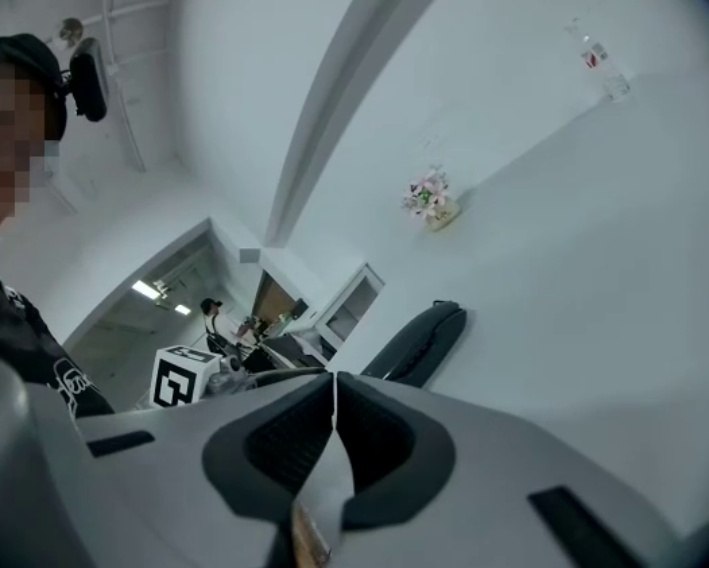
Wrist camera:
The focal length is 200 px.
what is distance of point (477, 127) to the camera
Reply in plain English.
Its depth is about 52.1 cm.
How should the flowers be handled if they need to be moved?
Hold them gently by the base so the petals and stems aren't crushed.
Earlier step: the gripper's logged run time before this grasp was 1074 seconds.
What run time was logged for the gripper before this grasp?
1074 seconds
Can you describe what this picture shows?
A tilted wide-angle view from a gripper holding a thin pale item, with flowers, a clear bottle and a dark elongated case on a white surface, and people in the room.
Checking: how far is the spot near (417, 340) from my camera right now? Reply in plain English.
Close to 23.2 cm.
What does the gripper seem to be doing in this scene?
Gripping a thin, blade-like item
